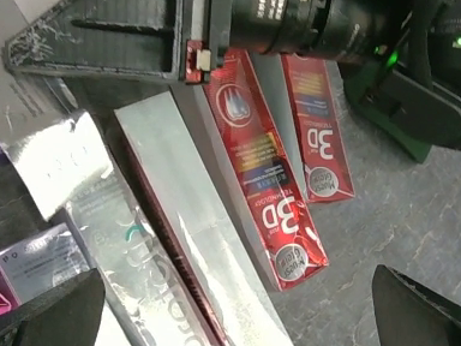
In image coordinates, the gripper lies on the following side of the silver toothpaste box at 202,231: right.
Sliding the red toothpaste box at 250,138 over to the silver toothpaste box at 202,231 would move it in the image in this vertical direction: down.
